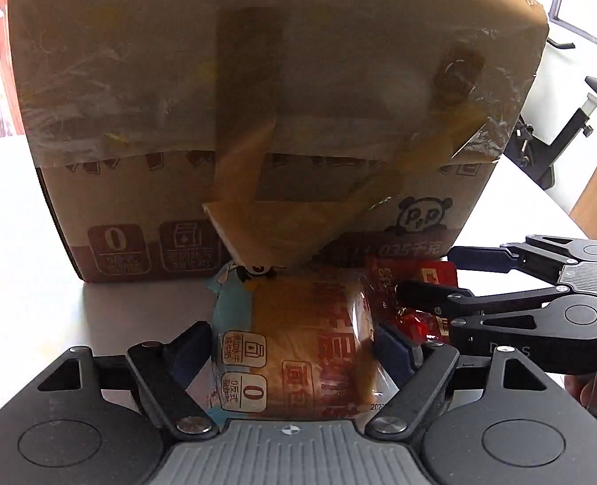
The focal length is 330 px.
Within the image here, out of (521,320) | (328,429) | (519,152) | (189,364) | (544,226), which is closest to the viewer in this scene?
(328,429)

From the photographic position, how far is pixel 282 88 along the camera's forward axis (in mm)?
134

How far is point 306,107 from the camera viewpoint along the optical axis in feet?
0.466

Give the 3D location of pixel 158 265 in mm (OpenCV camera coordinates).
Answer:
(-86, 14, 191)

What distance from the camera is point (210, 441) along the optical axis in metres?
0.053

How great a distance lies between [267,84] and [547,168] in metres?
1.504

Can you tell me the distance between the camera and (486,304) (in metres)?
0.148

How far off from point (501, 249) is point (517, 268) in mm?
19

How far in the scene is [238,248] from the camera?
0.138 m

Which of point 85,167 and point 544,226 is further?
point 544,226

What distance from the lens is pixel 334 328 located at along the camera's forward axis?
0.425 ft

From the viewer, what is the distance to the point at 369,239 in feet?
0.706

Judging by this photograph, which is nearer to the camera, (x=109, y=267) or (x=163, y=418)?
(x=163, y=418)

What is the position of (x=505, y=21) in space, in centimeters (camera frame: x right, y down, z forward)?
(10.9, -11.7, 11.9)

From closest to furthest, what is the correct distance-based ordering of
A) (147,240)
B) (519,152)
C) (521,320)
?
(521,320)
(147,240)
(519,152)

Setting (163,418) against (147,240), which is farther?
(147,240)

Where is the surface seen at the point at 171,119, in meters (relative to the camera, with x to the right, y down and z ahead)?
(-0.056, -0.055, 0.132)

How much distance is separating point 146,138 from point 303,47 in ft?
0.264

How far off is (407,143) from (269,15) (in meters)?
0.096

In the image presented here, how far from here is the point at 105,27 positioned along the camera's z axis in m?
0.093

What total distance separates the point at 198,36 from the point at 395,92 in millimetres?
95

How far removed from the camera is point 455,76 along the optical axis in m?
0.144

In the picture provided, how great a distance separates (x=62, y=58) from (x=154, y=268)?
135 millimetres
